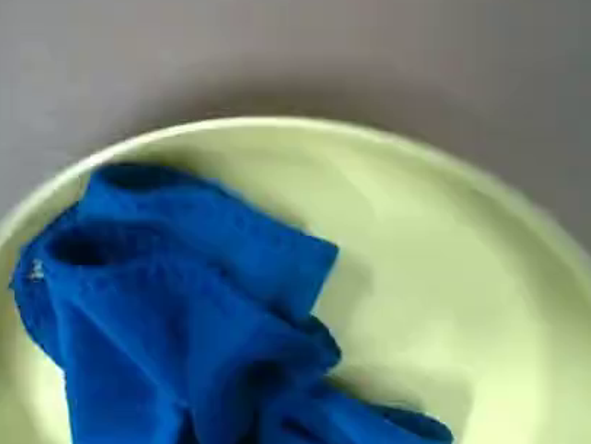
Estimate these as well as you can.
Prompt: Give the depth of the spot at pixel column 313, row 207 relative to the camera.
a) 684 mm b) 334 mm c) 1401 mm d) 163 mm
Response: d

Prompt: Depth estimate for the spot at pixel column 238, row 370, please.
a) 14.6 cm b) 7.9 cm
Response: a

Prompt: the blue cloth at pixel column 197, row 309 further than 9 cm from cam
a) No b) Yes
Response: b

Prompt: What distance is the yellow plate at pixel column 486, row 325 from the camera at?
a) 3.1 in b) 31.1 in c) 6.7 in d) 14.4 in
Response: c

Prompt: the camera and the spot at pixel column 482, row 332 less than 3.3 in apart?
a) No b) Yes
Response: a

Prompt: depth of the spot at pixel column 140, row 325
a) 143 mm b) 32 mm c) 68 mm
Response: a

